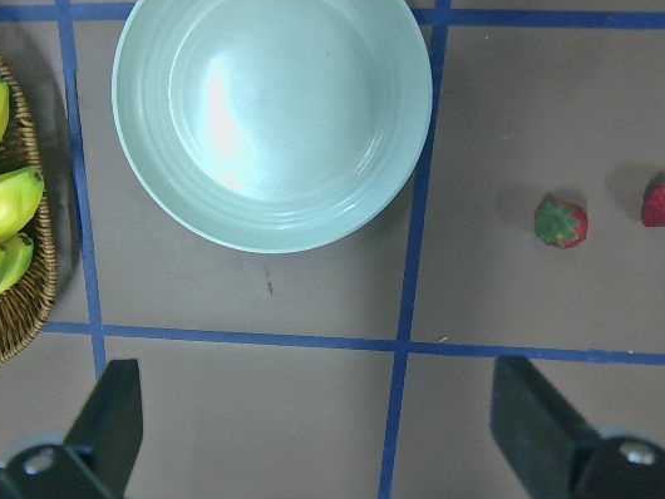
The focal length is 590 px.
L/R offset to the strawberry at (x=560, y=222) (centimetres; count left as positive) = -16.6
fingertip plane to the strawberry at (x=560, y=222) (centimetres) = 22.2
